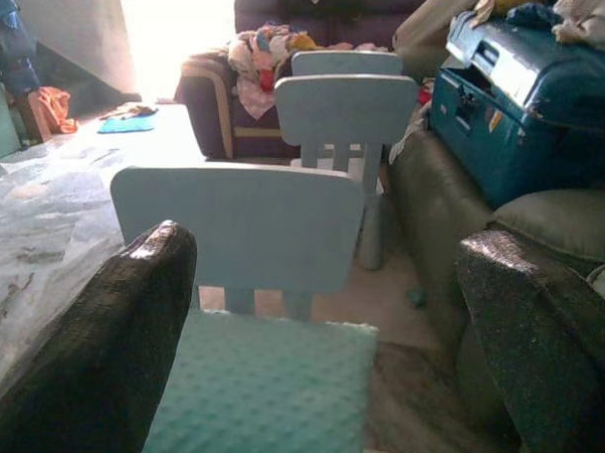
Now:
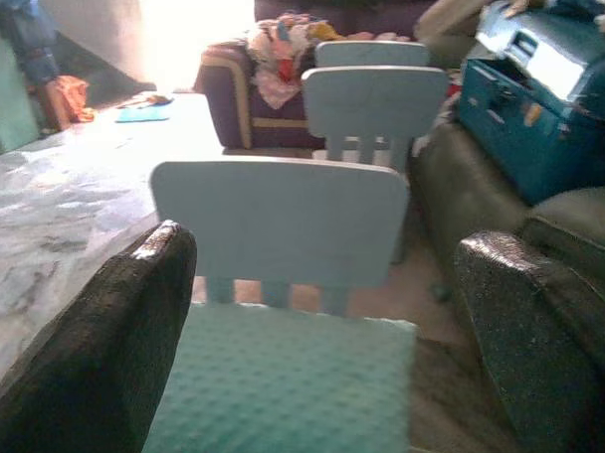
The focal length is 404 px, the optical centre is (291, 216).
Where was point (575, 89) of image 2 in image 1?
[530, 96]
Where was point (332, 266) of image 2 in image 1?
[294, 271]
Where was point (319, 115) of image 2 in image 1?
[292, 123]
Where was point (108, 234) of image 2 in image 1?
[87, 245]
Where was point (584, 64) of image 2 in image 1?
[538, 71]
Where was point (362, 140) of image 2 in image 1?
[337, 148]
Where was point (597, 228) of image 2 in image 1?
[550, 230]
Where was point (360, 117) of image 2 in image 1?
[333, 125]
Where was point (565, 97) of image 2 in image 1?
[522, 103]
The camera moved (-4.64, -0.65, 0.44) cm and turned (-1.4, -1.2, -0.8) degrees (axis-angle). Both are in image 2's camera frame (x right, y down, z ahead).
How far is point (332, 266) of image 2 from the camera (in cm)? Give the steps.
In image 1: (294, 271)
Lens distortion: small
Corrected for the turn = (294, 271) rotated by (1.4, 1.2, 0.8) degrees = (302, 261)
Shift in x = 302 - 332 = -30 px
Pixels from centre = 302 - 291 = 11 px
Depth = (focal length × move right - pixels from centre × move ahead) / shift = (404 × (-4.64) - 11 × 0.44) / (-30) = (-1874.56 - 4.84) / (-30) = -1879.4 / (-30) = 62.6 cm
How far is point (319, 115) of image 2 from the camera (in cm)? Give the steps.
In image 1: (292, 123)
Lens distortion: small
Corrected for the turn = (292, 123) rotated by (1.4, 1.2, 0.8) degrees = (302, 113)
Shift in x = 302 - 319 = -17 px
Pixels from centre = 302 - 291 = 11 px
Depth = (focal length × move right - pixels from centre × move ahead) / shift = (404 × (-4.64) - 11 × 0.44) / (-17) = (-1874.56 - 4.84) / (-17) = -1879.4 / (-17) = 110.6 cm
